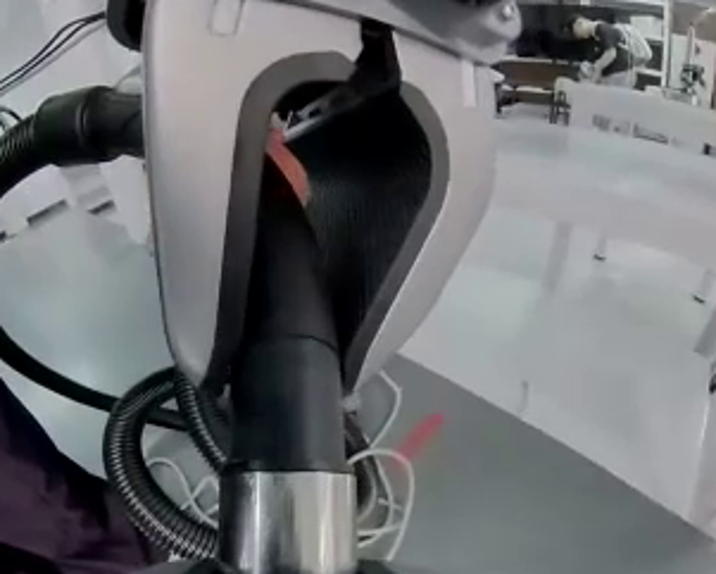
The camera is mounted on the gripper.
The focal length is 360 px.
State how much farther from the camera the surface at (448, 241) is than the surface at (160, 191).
approximately 0.042 m
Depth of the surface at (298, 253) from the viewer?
approximately 0.119 m
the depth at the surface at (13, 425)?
approximately 0.216 m
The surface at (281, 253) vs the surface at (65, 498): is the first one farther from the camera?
no
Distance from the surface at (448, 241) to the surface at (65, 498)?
approximately 0.395 m
